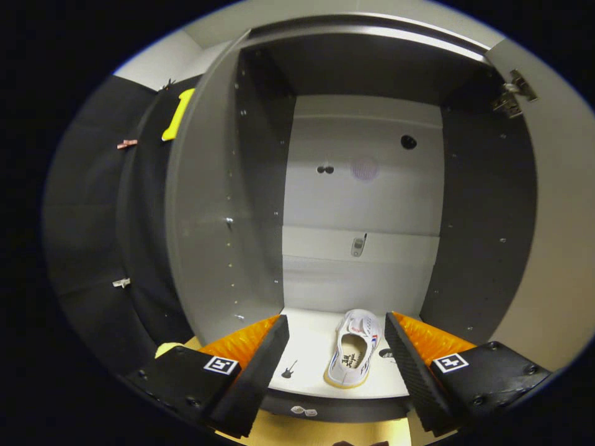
Question: Roughly how far is the shoe cabinet near x=365, y=186 from point x=236, y=171 in the actual scene, in meters?
Answer: about 0.270 metres

Question: How far off is point x=314, y=276 from whoever took this picture, in meters?
Answer: about 0.455 metres

Question: The shoe cabinet near x=365, y=186 is how far from the camera, in meters?
Answer: about 0.409 metres

Question: Checking: how far is point x=413, y=123 from point x=347, y=302, in meters?
Answer: about 0.519 metres

Question: Along the viewing direction, how far away is point x=306, y=256, in meters?
Answer: about 0.455 metres

Question: Give me the depth of point x=455, y=350. [meters]
Answer: about 0.060 metres

